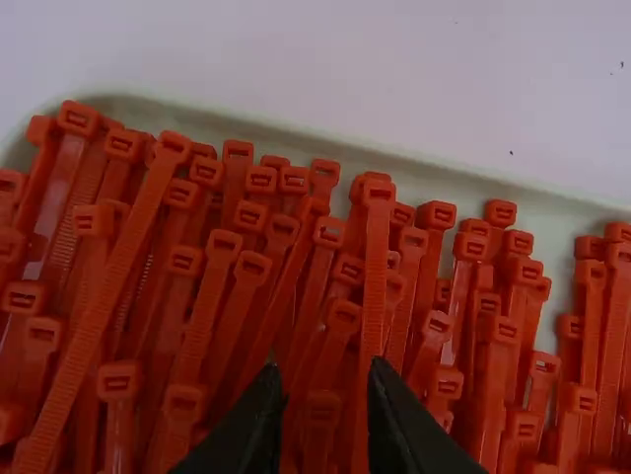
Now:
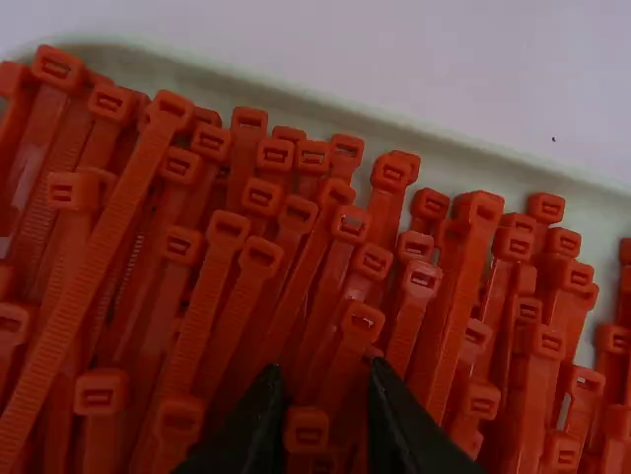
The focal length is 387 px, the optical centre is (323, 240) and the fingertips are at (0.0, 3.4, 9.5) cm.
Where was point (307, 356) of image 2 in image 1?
[298, 353]
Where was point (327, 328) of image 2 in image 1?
[314, 325]
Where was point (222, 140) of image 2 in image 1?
[215, 170]
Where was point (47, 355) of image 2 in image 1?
[76, 361]
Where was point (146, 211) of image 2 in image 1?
[154, 234]
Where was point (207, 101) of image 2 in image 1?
[204, 137]
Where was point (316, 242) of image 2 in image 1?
[299, 252]
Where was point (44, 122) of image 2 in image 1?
[68, 164]
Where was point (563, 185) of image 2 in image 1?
[515, 192]
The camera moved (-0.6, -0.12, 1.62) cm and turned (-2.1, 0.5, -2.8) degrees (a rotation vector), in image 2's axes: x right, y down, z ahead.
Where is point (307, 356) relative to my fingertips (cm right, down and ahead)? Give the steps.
Same point in image 1: (298, 353)
Lens distortion: small
Without the rotation = (298, 353) rotated by (2.1, -0.5, 2.8) degrees = (290, 336)
Shift in y = 336 - 356 = -20 px
Pixels from centre = 336 - 240 = 96 px
Depth = (focal length × move down - pixels from centre × move ahead) / shift = (387 × (-0.12) - 96 × 1.62) / (-20) = (-46.44 - 155.52) / (-20) = -201.96 / (-20) = 10.1 cm
Right of the camera = (x - centre x) × depth / focal length = (307 - 323) × 10.1 / 387 = -0.4 cm
Down from the camera = (y - centre y) × depth / focal length = (356 - 240) × 10.1 / 387 = 3.0 cm
From the fingertips = (right, down, depth) - fingertips = (-0.4, 3.0, 10.1) - (0.0, 3.4, 9.5) = (-0.4, -0.4, 0.6) cm
Between the fingers? maybe
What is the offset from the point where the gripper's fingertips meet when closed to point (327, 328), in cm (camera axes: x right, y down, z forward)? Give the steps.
Same point in image 1: (314, 325)
Lens distortion: small
Without the rotation = (314, 325) rotated by (2.1, -0.5, 2.8) degrees = (307, 310)
Shift in x = 307 - 327 = -20 px
Pixels from centre = 307 - 323 = -16 px
Depth = (focal length × move right - pixels from centre × move ahead) / shift = (387 × (-0.6) - (-16) × 1.62) / (-20) = (-232.2 - (-25.92)) / (-20) = -206.28 / (-20) = 10.3 cm
Right of the camera = (x - centre x) × depth / focal length = (327 - 323) × 10.3 / 387 = 0.1 cm
Down from the camera = (y - centre y) × depth / focal length = (328 - 240) × 10.3 / 387 = 2.3 cm
From the fingertips = (right, down, depth) - fingertips = (0.1, 2.3, 10.3) - (0.0, 3.4, 9.5) = (0.1, -1.1, 0.8) cm
Between the fingers? maybe
